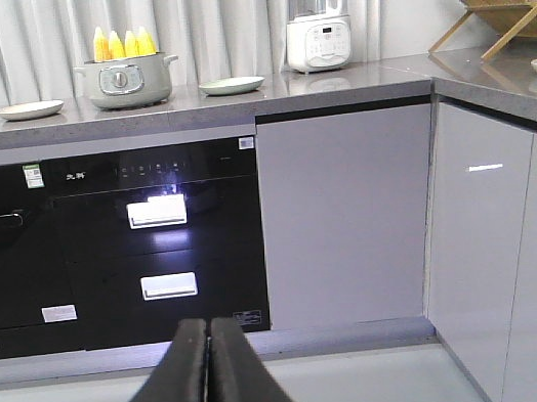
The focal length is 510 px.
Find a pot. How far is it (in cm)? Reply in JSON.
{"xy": [137, 81], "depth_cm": 139.5}
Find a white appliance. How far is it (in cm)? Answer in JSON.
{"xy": [319, 46], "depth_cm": 167.1}
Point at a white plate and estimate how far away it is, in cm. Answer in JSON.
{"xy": [43, 107], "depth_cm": 154.1}
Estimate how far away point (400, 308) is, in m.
1.576
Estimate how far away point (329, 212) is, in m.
1.445
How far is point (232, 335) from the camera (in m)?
0.110
